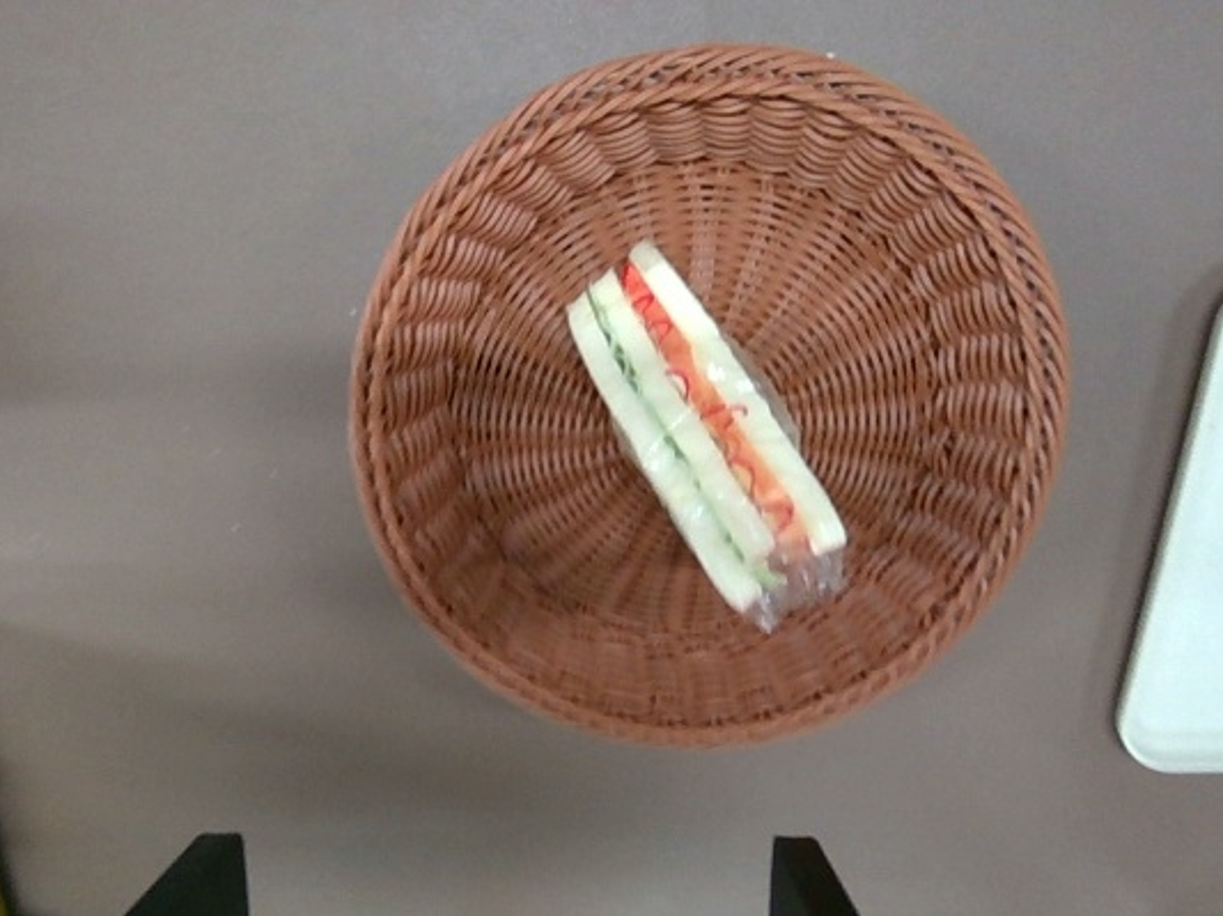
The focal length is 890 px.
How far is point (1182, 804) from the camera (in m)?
0.495
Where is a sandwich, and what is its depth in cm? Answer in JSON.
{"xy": [705, 432], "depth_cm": 32.8}
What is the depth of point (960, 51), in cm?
35.8
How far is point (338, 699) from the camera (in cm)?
48.2
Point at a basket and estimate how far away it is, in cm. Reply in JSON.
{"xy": [439, 460], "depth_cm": 40.7}
